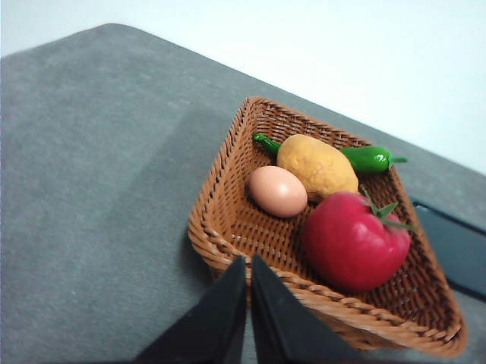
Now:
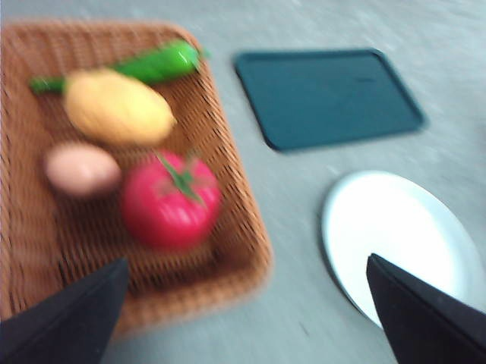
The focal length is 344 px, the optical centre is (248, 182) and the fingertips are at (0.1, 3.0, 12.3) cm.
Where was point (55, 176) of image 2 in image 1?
[254, 184]
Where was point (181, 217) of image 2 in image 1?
[377, 236]
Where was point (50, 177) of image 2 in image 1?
[249, 184]
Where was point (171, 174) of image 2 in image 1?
[370, 204]
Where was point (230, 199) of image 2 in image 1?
[411, 264]
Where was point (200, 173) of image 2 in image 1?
[394, 220]
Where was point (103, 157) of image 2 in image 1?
[299, 184]
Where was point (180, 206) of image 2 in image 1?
[377, 228]
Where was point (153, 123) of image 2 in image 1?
[347, 181]
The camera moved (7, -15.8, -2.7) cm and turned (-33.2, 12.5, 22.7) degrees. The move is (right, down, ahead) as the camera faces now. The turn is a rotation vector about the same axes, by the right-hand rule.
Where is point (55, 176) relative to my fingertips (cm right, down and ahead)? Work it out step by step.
Same point in image 1: (254, 184)
Lens distortion: small
Corrected for the turn = (254, 184) rotated by (33.2, -12.5, -22.7) degrees = (126, -23)
Disparity in y = -23 - 176 = -199 px
Pixels from centre = -23 - 182 = -205 px
Depth = (focal length * move down - pixels from centre * move ahead) / disparity = (344 * (-15.8) - (-205) * (-2.7)) / (-199) = (-5435.2 - 553.5) / (-199) = -5988.7 / (-199) = 30.1 cm
Right of the camera ~ -16.7 cm
Down from the camera ~ -0.5 cm
Offset = (right, down, depth) - fingertips = (-16.7, -0.5, 30.1) - (0.1, 3.0, 12.3) = (-16.8, -3.5, 17.8) cm
Would the fingertips close on that exact spot? no
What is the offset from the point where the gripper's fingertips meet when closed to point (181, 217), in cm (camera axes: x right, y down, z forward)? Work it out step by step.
Same point in image 1: (377, 236)
Lens distortion: small
Corrected for the turn = (377, 236) rotated by (33.2, -12.5, -22.7) degrees = (276, -10)
Disparity in y = -10 - 217 = -227 px
Pixels from centre = -10 - 182 = -192 px
Depth = (focal length * move down - pixels from centre * move ahead) / disparity = (344 * (-15.8) - (-192) * (-2.7)) / (-227) = (-5435.2 - 518.4) / (-227) = -5953.6 / (-227) = 26.2 cm
Right of the camera = (x - centre x) * depth / focal length = (181 - 248) * 26.2 / 344 = -5.1 cm
Down from the camera = (y - centre y) * depth / focal length = (217 - 182) * 26.2 / 344 = 2.7 cm
Offset = (right, down, depth) - fingertips = (-5.1, 2.7, 26.2) - (0.1, 3.0, 12.3) = (-5.2, -0.3, 13.9) cm
Would the fingertips close on that exact spot? no
